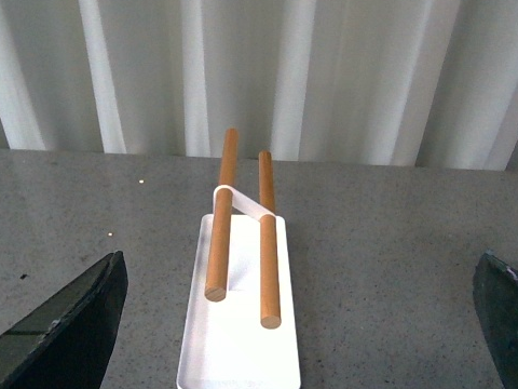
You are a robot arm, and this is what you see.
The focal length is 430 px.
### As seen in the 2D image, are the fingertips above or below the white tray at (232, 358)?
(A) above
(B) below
A

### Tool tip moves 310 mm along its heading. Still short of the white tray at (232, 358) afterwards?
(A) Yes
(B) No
B

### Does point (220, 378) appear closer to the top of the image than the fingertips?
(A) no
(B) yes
A

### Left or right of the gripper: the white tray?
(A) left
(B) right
A

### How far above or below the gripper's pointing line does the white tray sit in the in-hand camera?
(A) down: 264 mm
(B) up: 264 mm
A

